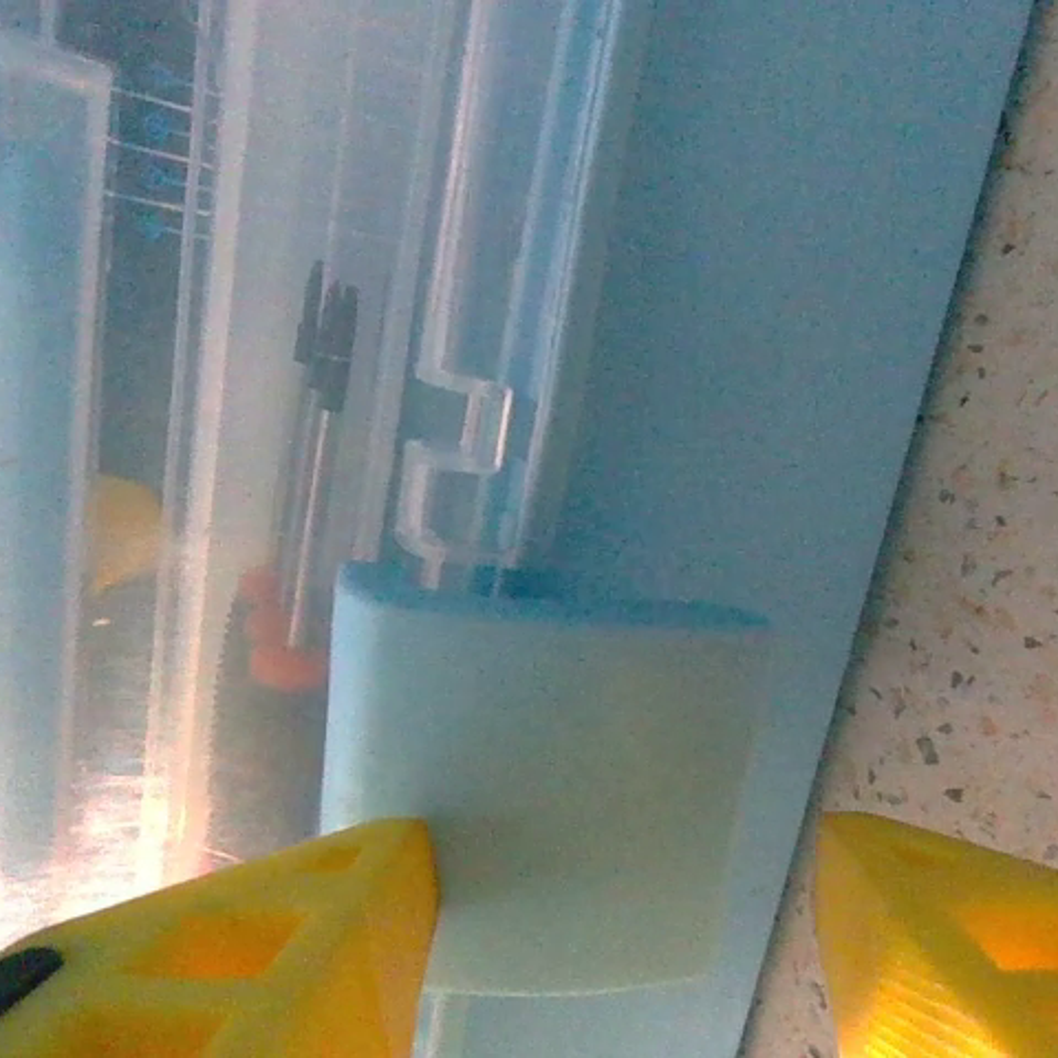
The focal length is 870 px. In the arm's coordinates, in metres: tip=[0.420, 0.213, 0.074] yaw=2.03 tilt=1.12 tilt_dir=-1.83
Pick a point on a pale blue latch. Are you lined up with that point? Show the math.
Pale blue latch: pixel (563, 772)
Spot straight below the gripper: (621, 858)
Error right in the picture ≈ -0.001 m
Error up in the picture ≈ 0.009 m
Picture right, in the arm's axes = (cos(yaw), sin(yaw)) = (cos(2.03), sin(2.03)) = (-0.443, 0.896)
Picture up, in the arm's axes = (-sin(yaw), cos(yaw)) = (-0.896, -0.443)
Move = error right × picture right + error up × picture up = -0.001 × (-0.443, 0.896) + 0.009 × (-0.896, -0.443) = (-0.008, -0.005) m
Goal = tip + move = (0.420, 0.213) + (-0.008, -0.005) = (0.412, 0.208) m
Length of the move = √((-0.008)² + (-0.005)²) = 0.009 m
Lined up (within 0.02 m)? 0.009 < 0.02, so yes
